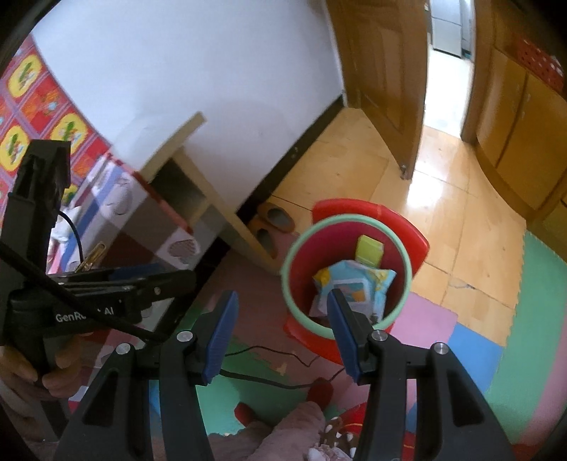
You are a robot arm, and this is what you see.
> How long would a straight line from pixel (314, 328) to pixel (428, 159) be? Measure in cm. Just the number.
119.0
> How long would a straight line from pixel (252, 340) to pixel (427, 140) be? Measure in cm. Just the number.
149.4
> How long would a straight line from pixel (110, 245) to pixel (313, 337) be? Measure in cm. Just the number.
51.0
